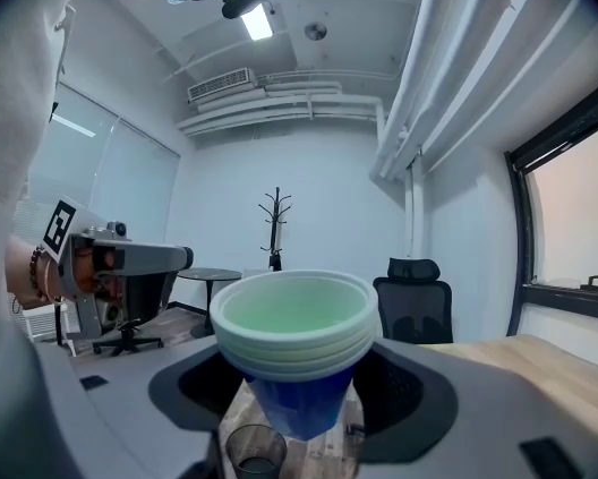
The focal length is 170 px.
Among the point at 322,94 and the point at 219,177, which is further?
the point at 219,177

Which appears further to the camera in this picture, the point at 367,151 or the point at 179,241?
the point at 179,241

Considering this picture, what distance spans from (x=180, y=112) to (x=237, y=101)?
1.08 meters

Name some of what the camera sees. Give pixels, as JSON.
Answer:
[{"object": "paper cups", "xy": [295, 327]}]

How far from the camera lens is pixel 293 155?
2.14m

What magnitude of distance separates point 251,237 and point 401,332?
1815mm

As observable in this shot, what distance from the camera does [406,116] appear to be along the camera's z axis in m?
0.91

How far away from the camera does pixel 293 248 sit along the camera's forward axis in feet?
6.41

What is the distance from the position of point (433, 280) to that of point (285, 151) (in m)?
2.18

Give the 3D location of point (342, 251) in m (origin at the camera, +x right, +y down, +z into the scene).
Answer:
(0.482, 0.135, 1.842)

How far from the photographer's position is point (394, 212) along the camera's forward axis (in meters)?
1.79

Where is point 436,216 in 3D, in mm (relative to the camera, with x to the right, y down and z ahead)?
(1252, -223, 1311)

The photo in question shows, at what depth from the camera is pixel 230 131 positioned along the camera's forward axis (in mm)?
2454

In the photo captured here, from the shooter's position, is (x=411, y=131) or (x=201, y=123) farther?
(x=201, y=123)

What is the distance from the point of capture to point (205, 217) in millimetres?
2254

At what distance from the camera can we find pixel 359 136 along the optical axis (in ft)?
6.58

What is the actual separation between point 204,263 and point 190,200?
1025mm

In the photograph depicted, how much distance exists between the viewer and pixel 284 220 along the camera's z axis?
2023 millimetres
